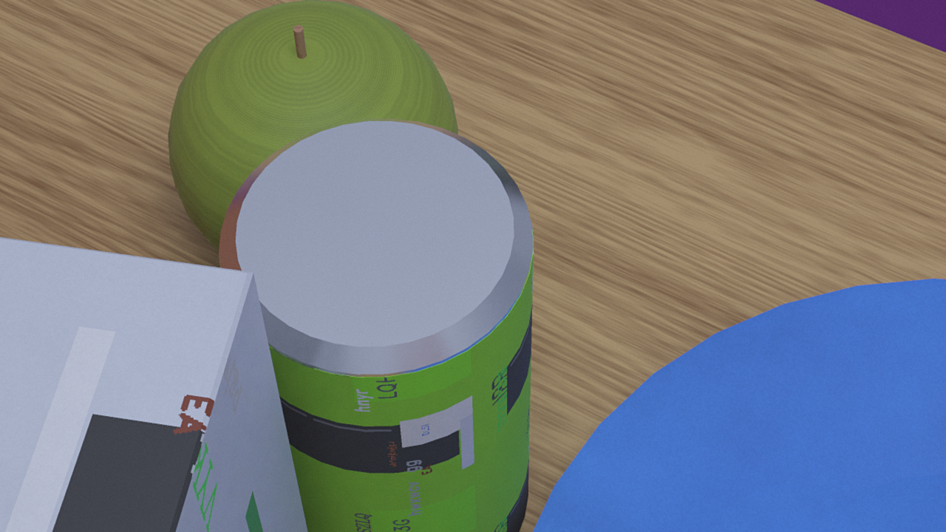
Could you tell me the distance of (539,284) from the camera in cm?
50.5

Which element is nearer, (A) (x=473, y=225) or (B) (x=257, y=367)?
(B) (x=257, y=367)

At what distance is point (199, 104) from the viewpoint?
0.462m

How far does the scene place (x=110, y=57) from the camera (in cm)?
55.7

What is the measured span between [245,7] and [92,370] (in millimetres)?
287

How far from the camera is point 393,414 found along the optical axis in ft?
1.197

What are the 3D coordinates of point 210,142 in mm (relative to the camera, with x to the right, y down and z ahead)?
(-68, -32, 458)

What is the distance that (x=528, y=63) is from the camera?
553mm

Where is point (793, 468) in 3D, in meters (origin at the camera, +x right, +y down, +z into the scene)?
(0.084, 0.053, 0.461)

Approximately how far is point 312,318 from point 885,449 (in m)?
0.184

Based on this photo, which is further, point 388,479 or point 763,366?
point 763,366

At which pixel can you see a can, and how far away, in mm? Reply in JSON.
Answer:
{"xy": [395, 324], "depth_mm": 353}

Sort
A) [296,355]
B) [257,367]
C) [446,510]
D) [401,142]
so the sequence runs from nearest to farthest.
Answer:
[257,367]
[296,355]
[401,142]
[446,510]

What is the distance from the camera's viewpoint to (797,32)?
0.558 metres

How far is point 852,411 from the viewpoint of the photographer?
0.468 m

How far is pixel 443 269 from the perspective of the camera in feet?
1.184

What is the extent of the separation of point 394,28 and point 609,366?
110mm

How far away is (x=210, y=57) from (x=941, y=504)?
225 millimetres
